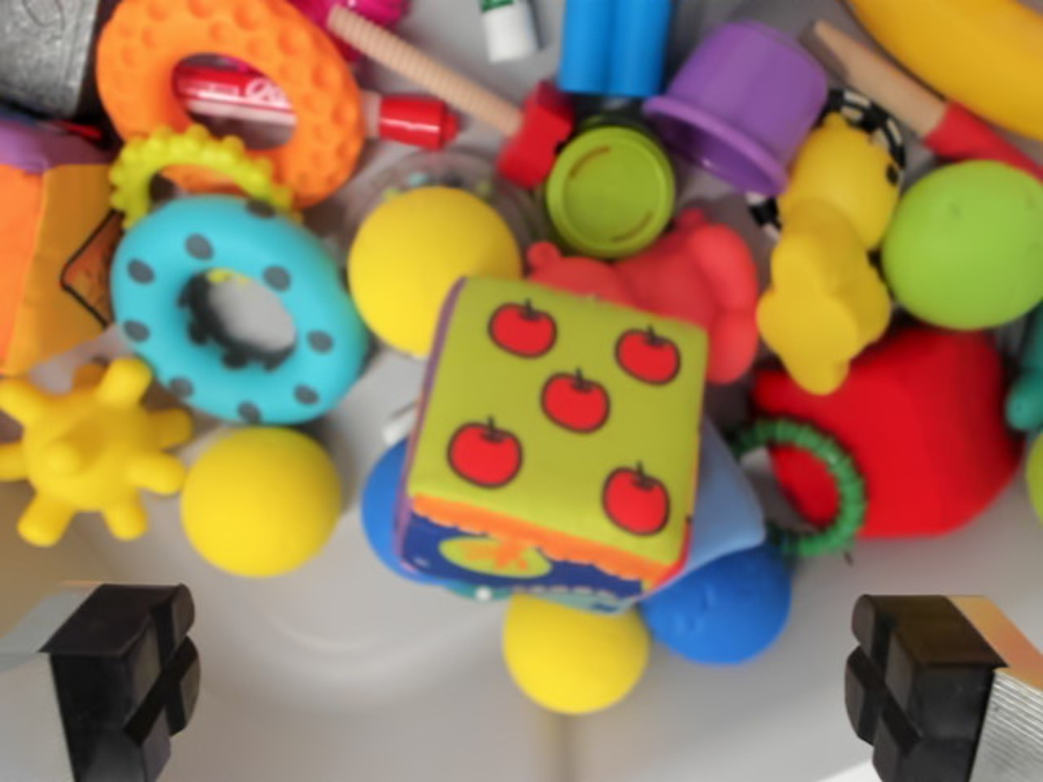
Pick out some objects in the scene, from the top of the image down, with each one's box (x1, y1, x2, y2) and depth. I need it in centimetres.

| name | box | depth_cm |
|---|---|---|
| orange teething ring | [96, 0, 365, 207] | 26.8 |
| yellow banana | [847, 0, 1043, 140] | 28.0 |
| purple toy cup | [644, 21, 828, 196] | 27.4 |
| yellow spiky toy | [109, 124, 300, 230] | 29.3 |
| round green container | [546, 127, 676, 259] | 29.1 |
| green ball | [883, 161, 1043, 329] | 28.2 |
| yellow ball | [349, 187, 523, 357] | 27.9 |
| blue spotted ring | [111, 196, 368, 424] | 29.7 |
| soft cube with apples | [396, 279, 707, 609] | 22.1 |
| yellow spiky toy | [0, 358, 192, 546] | 30.9 |
| green beaded ring | [732, 419, 867, 557] | 31.5 |
| yellow ball | [181, 427, 341, 577] | 31.5 |
| blue ball | [362, 442, 442, 583] | 31.0 |
| blue ball | [640, 544, 792, 665] | 31.1 |
| yellow ball | [504, 595, 650, 715] | 32.1 |

